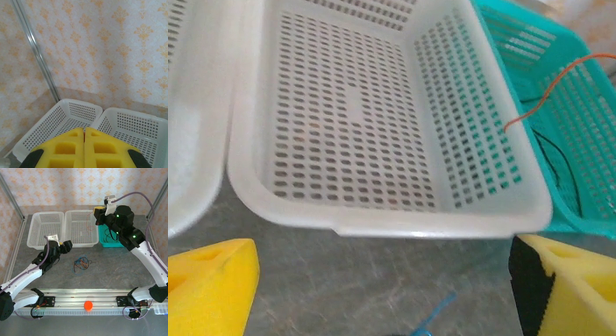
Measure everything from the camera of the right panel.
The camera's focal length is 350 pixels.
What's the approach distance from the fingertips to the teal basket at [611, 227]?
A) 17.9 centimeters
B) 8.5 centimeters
A)
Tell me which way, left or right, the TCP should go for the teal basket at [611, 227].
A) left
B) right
B)
